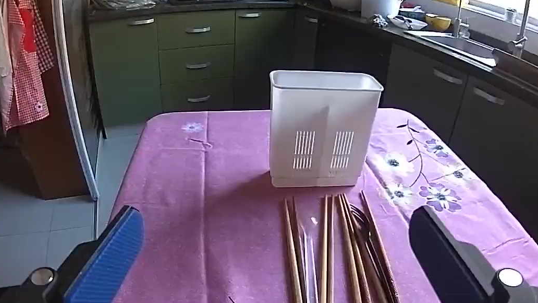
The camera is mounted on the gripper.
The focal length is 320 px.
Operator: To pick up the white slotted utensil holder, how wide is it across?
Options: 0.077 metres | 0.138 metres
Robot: 0.138 metres
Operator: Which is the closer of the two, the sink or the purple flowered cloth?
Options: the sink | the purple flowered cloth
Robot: the purple flowered cloth
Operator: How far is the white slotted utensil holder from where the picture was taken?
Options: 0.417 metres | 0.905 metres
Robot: 0.417 metres
